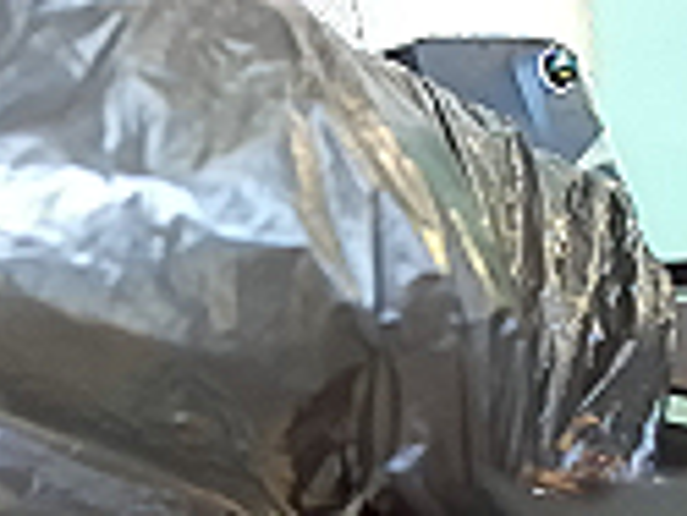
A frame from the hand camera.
depth to pixel (574, 249):
152 mm
distance from camera to pixel (574, 321):
143 mm
distance from pixel (557, 85) to pixel (524, 52):
56 mm
estimated 3D distance, pixel (585, 145) to pixel (574, 249):
531 mm
